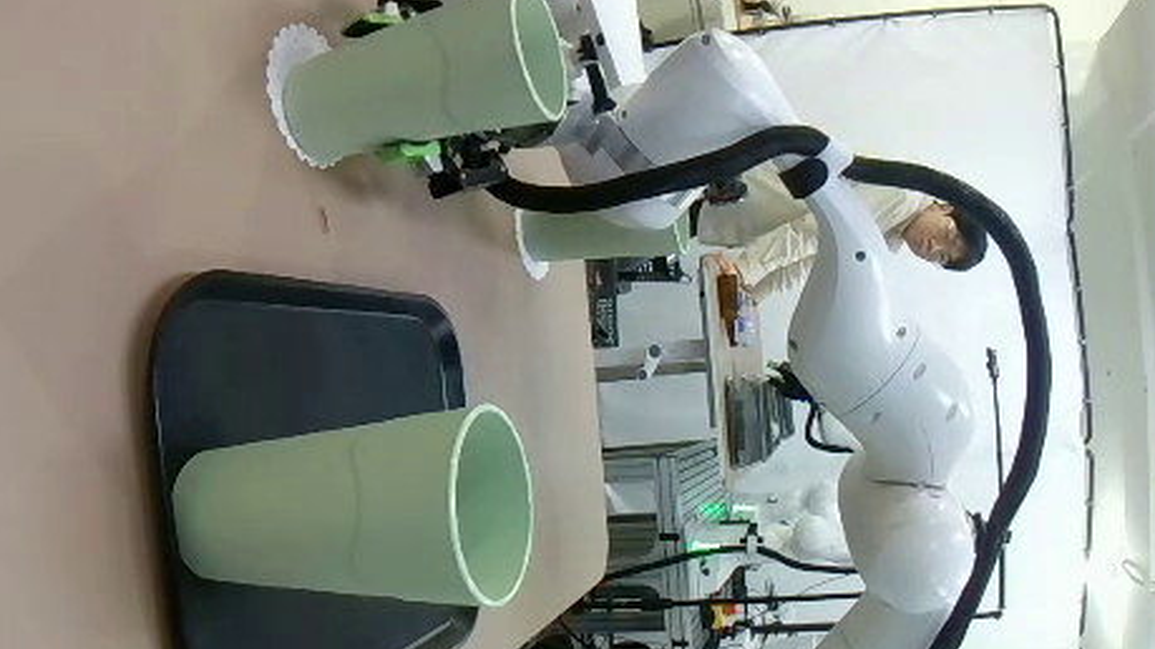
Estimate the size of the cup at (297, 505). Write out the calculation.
Actual size ~ 17.0 cm
Edge pixels: (172, 505), (529, 505)
Size in the image = 529 - 172 = 357 px
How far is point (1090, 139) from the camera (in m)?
3.329
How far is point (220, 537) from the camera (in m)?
0.391
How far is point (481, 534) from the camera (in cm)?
41.9
